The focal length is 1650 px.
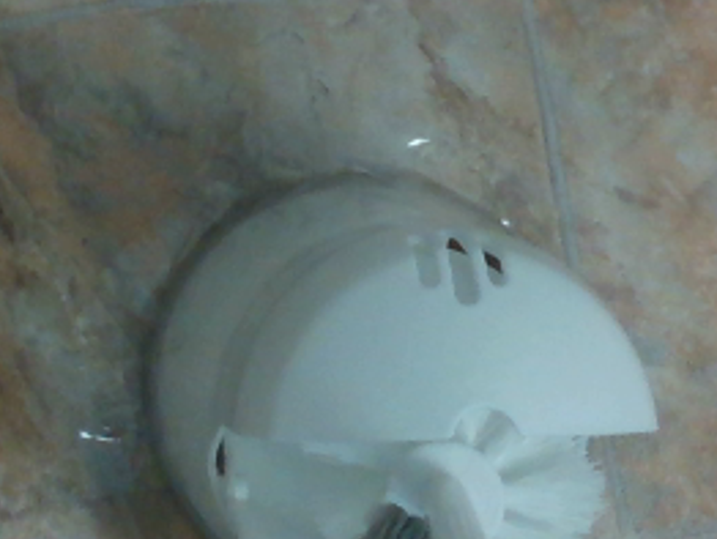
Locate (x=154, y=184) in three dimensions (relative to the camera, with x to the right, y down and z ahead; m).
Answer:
(-0.065, -0.027, 0.522)

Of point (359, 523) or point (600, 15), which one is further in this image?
point (600, 15)

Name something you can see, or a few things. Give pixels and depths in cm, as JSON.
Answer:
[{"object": "small white brush holder", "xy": [373, 362], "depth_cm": 34.9}]

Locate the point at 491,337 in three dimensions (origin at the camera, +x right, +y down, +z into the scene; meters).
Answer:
(0.028, 0.014, 0.350)

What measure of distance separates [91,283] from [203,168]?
5.1 centimetres

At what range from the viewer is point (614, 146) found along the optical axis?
0.536 metres

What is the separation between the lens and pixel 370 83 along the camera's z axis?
20.87 inches

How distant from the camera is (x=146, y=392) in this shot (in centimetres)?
52.0

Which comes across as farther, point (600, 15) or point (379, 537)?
point (600, 15)

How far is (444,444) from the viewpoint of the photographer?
0.343 metres

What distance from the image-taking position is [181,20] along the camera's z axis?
524 mm

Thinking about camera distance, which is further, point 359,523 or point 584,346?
point 359,523

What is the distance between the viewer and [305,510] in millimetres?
446

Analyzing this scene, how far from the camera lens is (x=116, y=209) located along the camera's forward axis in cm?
52.0

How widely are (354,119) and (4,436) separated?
14.9 centimetres

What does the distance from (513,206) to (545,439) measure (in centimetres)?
19.5

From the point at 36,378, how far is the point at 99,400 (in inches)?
0.82

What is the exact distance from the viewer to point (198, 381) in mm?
478
